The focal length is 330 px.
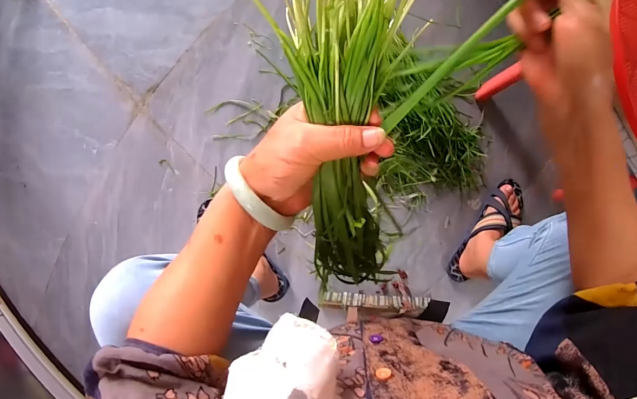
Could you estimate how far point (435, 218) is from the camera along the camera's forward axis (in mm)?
710

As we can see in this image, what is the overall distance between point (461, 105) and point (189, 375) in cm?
69.5

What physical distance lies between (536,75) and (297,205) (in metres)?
0.218

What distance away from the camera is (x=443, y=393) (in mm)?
185

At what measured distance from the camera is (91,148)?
71.2 centimetres

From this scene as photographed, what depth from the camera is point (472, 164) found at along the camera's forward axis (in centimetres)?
68.9

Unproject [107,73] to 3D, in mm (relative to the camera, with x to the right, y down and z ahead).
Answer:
(-534, -331, 680)

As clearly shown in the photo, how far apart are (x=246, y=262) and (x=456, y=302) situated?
62.6 cm

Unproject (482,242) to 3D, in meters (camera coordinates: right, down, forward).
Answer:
(0.340, 0.084, 0.628)

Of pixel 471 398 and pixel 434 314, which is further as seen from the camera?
pixel 434 314

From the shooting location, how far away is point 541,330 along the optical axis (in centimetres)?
24.0

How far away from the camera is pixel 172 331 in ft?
0.762

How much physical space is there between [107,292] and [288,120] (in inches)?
9.71

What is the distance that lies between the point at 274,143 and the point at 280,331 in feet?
0.447

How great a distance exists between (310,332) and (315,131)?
13.9 centimetres

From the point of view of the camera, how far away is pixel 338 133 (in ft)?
0.776

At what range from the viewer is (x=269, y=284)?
691mm

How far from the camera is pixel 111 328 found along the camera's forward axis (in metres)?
0.263

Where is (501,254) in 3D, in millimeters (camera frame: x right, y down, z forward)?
(294, 84, 472)
